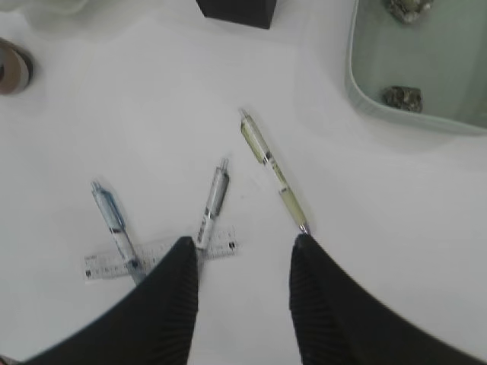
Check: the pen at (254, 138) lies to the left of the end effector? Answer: No
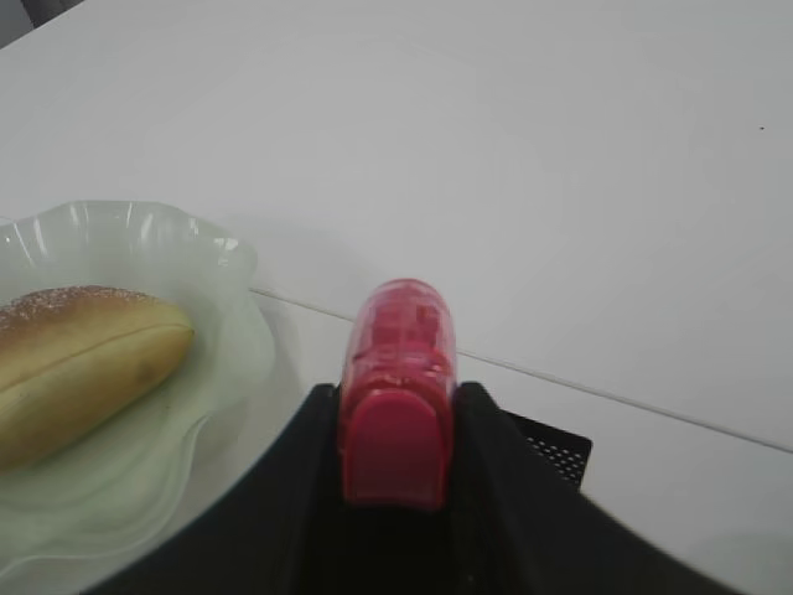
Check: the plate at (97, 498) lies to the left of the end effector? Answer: Yes
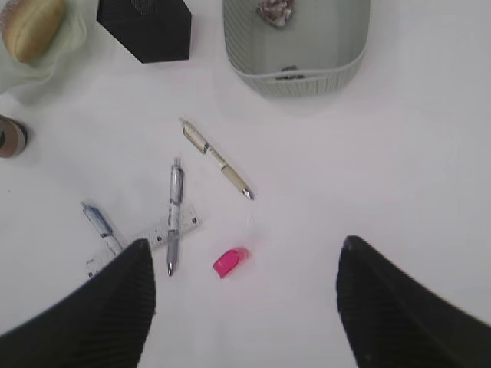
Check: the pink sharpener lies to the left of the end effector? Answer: Yes
